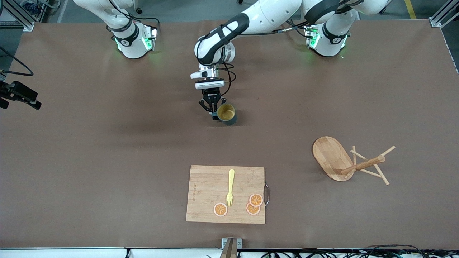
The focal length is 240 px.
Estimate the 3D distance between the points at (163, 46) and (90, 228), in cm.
95.7
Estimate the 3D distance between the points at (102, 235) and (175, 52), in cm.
95.6
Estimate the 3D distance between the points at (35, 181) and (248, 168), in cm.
95.8
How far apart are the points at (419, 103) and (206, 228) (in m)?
1.18
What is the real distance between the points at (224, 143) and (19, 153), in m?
0.96
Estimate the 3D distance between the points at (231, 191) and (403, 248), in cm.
72.1
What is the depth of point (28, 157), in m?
1.10
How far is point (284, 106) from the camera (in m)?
1.18
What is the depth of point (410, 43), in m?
1.30
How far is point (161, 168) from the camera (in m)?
1.08
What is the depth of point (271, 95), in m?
1.20
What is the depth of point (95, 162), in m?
1.09
